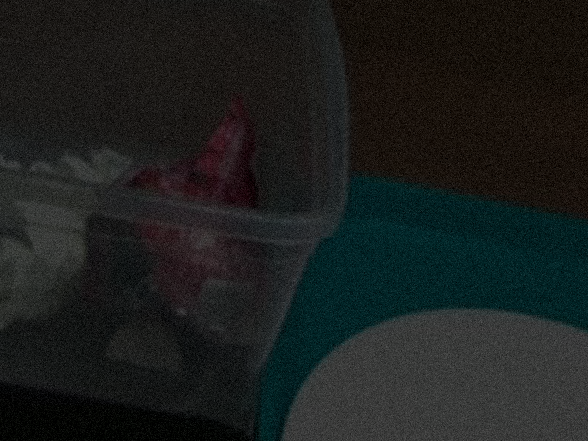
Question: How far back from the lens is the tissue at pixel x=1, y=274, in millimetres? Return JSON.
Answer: {"value_mm": 270}

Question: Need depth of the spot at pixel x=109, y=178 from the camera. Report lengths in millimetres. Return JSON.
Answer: {"value_mm": 411}

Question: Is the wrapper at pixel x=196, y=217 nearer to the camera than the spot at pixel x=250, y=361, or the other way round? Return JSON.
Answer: {"value": "wrapper at pixel x=196, y=217"}

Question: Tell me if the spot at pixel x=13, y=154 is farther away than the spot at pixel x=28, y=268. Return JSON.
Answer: {"value": true}

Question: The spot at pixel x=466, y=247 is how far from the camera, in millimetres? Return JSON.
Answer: {"value_mm": 447}

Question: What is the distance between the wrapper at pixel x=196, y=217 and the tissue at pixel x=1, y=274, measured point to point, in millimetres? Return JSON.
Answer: {"value_mm": 62}

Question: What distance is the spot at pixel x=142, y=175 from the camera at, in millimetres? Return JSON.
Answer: {"value_mm": 388}

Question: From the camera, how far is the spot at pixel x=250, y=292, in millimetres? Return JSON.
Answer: {"value_mm": 267}

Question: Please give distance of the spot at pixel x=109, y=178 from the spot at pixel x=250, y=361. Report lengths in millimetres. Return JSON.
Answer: {"value_mm": 151}

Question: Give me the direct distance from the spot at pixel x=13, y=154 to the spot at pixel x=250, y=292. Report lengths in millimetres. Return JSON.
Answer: {"value_mm": 188}

